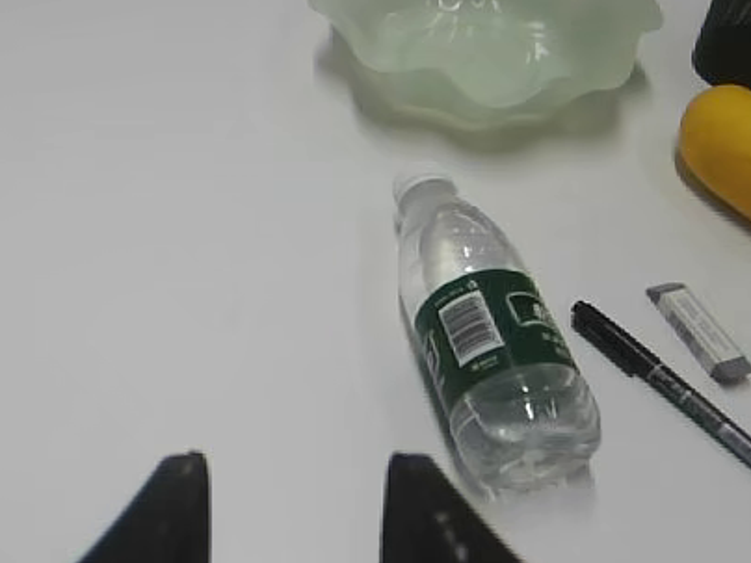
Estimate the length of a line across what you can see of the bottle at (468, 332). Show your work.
Actual size ≈ 5.3 cm
Opposite edges: (421, 351), (542, 305)
Size in the image = √((542 - 421)² + (351 - 305)²) = 129 px
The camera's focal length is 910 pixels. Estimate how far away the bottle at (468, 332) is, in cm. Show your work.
Depth = focal length × actual size / size in the image = 910 × 5.3 / 129 = 37.4 cm
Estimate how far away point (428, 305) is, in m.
0.383
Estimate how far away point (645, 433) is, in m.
0.398
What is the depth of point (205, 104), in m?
0.565
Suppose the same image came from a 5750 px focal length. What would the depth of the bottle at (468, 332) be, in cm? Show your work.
Depth = focal length × actual size / size in the image = 5750 × 5.3 / 129 = 236.2 cm
